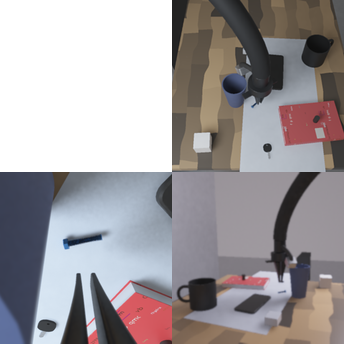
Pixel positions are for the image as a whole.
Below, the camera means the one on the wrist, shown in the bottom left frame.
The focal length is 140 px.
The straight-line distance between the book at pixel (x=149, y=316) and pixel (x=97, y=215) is 134 mm.
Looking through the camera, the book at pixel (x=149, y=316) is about 172 mm away.
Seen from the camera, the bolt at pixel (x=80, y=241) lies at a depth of 124 mm.
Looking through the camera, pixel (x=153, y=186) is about 110 mm away.
